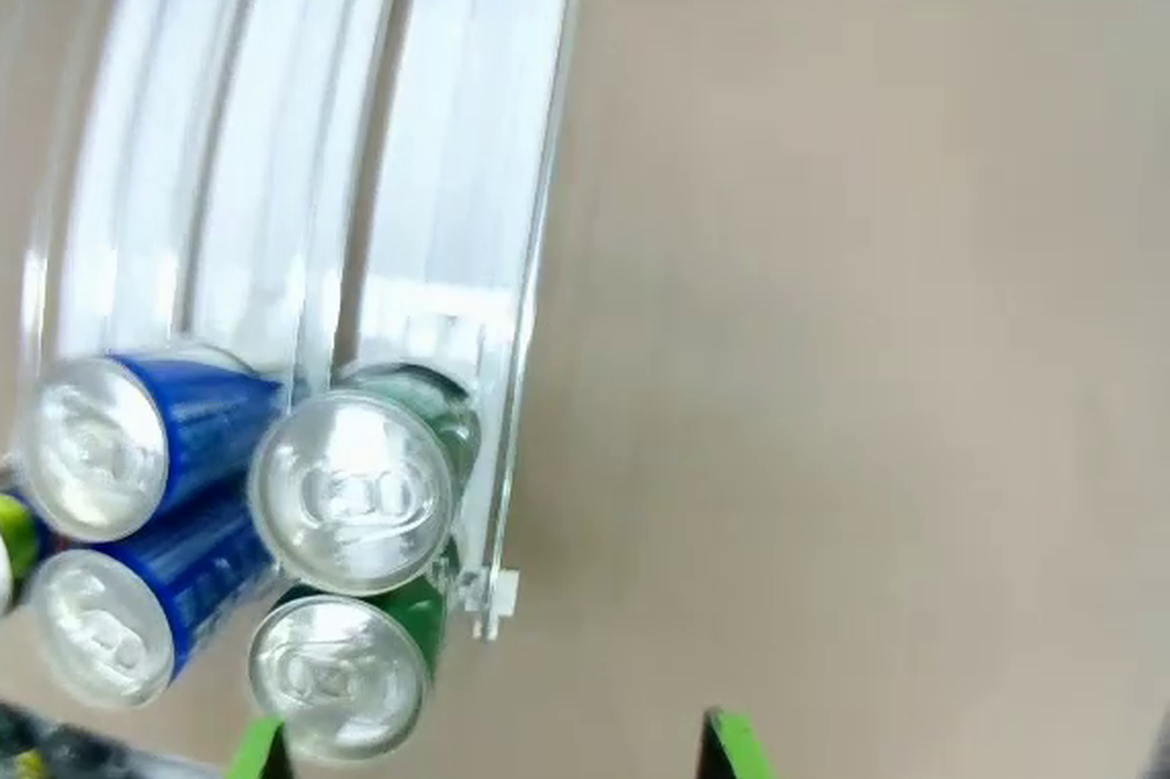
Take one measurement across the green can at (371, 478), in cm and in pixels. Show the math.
Real size ≈ 5.0 cm
Edges: (264, 441), (458, 508)
Apparent size = √((458 - 264)² + (508 - 441)²) = 205 px
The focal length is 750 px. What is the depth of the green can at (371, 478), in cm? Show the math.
Distance = focal length · real size / apparent size = 750 · 5.0 / 205 = 18.3 cm
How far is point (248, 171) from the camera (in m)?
0.29
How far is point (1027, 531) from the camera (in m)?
0.32
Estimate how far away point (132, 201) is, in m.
0.29
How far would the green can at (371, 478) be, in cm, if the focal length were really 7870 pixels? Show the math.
Distance = focal length · real size / apparent size = 7870 · 5.0 / 205 = 192.0 cm
